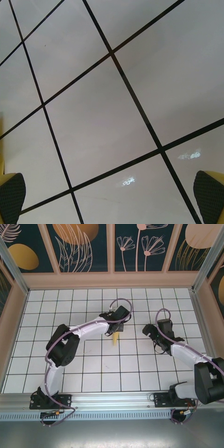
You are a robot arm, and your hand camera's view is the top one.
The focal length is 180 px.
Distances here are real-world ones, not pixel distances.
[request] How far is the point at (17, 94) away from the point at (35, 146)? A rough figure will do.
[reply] Approx. 8 centimeters
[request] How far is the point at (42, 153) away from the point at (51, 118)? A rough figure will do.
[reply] Approx. 4 centimeters
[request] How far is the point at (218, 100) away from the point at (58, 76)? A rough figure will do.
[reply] Approx. 16 centimeters
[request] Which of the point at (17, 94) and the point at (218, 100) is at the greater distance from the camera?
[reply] The point at (17, 94)
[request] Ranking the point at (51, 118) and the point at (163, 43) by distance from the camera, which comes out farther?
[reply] The point at (51, 118)
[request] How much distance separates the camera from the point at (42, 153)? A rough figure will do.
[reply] Approx. 21 centimeters
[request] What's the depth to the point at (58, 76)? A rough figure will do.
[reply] Approx. 21 centimeters
